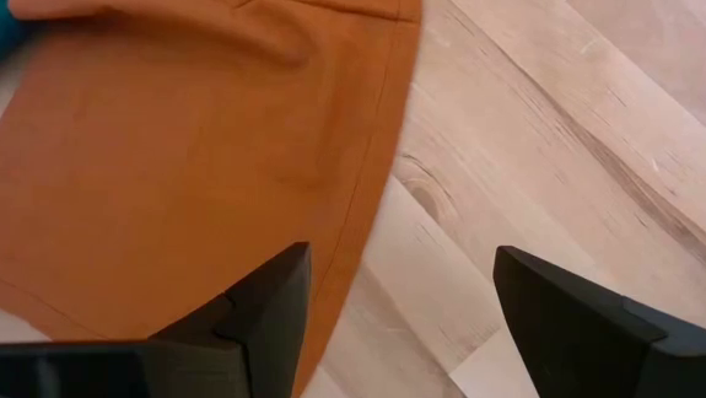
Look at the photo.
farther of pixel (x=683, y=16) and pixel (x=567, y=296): pixel (x=683, y=16)
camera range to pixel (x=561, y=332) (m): 0.078
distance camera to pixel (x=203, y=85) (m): 0.227
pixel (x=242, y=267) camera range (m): 0.209
